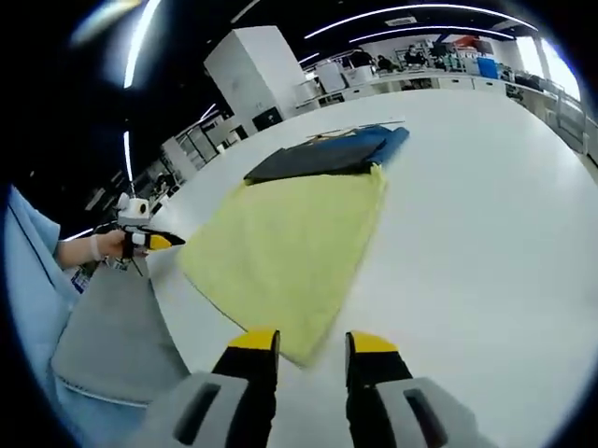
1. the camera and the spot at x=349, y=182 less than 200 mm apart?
no
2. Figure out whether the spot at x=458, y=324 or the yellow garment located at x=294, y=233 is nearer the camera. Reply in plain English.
The nearer one is the spot at x=458, y=324.
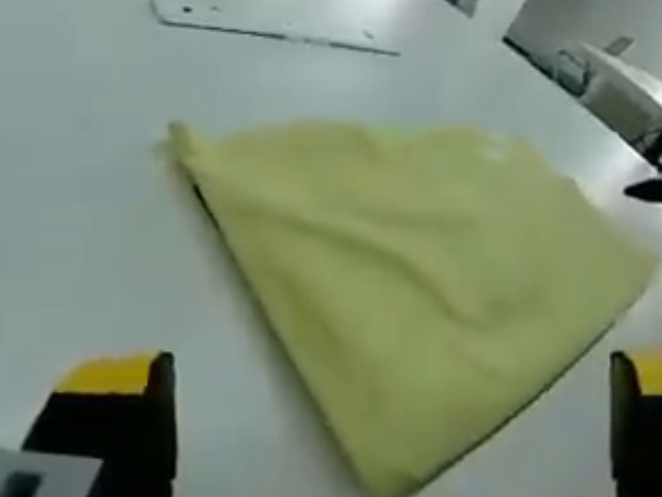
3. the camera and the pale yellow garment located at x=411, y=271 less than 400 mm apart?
yes
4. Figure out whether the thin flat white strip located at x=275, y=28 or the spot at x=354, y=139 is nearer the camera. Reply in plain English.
The nearer one is the spot at x=354, y=139.
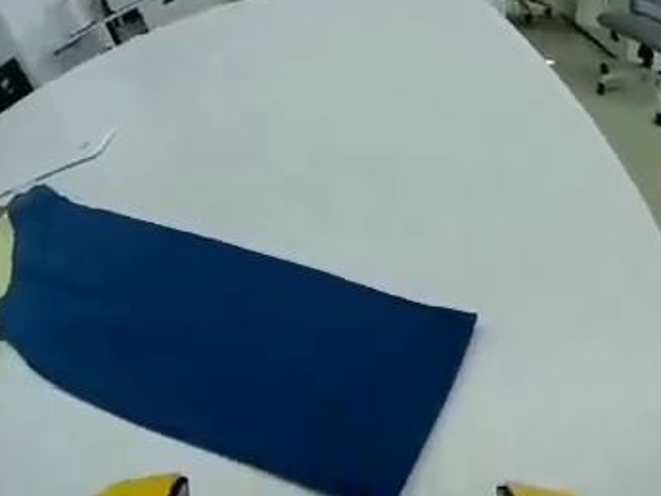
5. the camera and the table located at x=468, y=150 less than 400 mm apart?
yes
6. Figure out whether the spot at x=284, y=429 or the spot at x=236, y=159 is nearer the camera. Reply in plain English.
The nearer one is the spot at x=284, y=429.
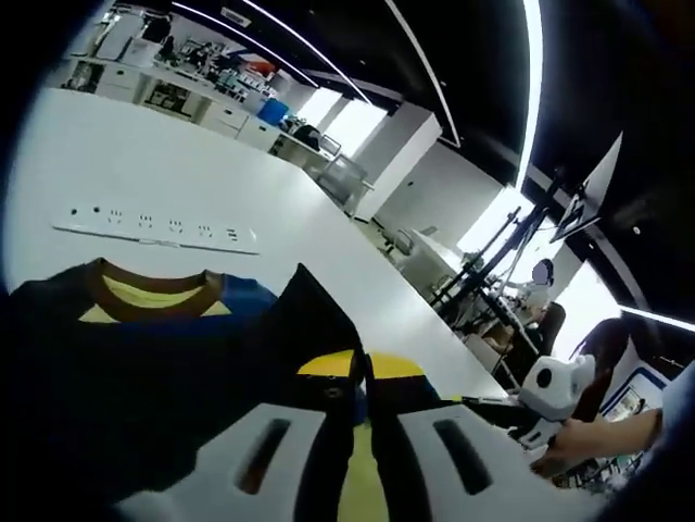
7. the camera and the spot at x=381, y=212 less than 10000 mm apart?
yes
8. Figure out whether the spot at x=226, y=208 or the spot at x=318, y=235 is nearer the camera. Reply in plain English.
The nearer one is the spot at x=226, y=208.
